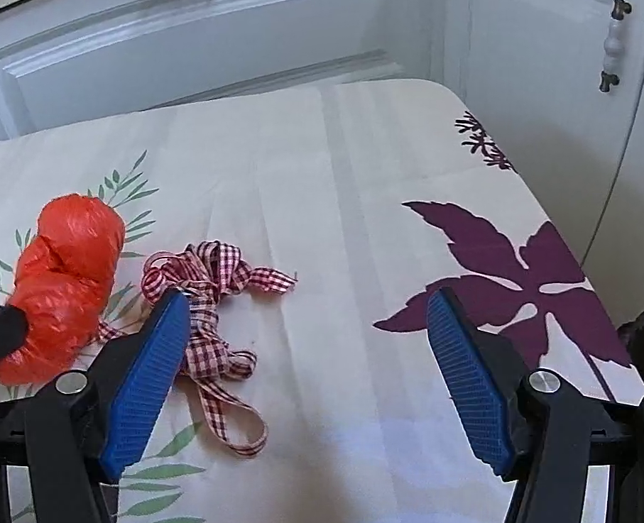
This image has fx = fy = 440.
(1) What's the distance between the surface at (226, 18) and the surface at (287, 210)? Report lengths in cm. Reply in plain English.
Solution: approx 45 cm
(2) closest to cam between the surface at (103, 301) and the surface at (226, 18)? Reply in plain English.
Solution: Going with the surface at (103, 301).
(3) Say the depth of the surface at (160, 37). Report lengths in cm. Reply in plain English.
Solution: I'd say 52 cm.
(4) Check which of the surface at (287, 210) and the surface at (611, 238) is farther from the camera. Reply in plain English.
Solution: I think the surface at (611, 238).
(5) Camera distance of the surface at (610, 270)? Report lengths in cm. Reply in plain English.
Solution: 55 cm from the camera.
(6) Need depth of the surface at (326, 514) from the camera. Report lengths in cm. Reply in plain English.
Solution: Approximately 13 cm.
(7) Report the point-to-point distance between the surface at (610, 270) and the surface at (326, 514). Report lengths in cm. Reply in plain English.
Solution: 59 cm
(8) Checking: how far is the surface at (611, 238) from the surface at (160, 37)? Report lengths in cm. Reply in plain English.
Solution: About 70 cm.
